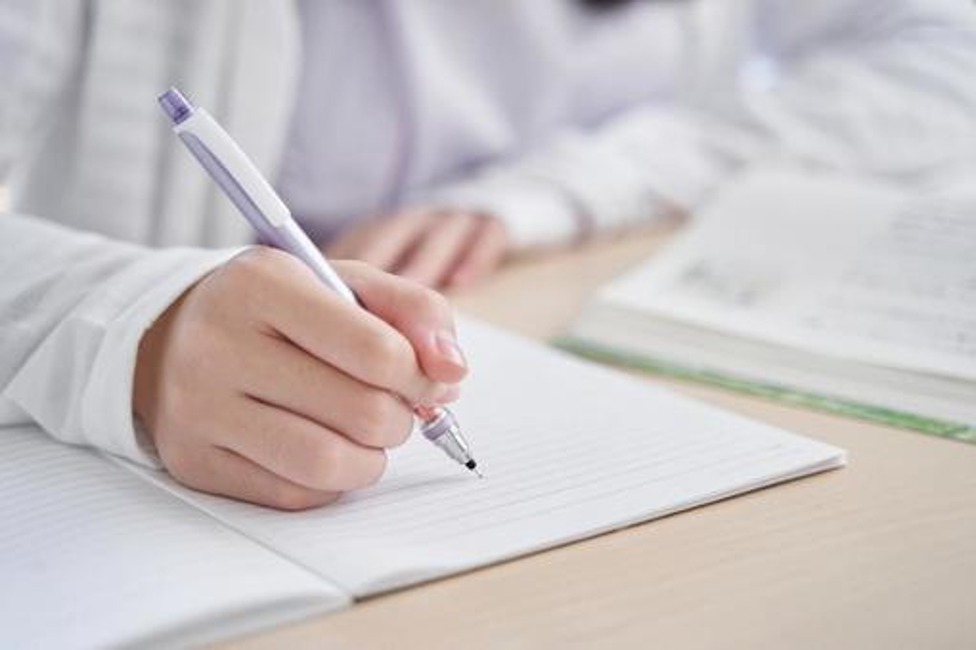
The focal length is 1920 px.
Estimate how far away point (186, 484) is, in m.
0.531
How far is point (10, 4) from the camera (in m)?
0.702
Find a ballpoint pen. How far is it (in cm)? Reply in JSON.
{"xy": [282, 234], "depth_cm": 51.5}
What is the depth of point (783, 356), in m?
0.645
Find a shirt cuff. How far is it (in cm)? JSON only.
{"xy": [106, 354], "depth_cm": 55.0}
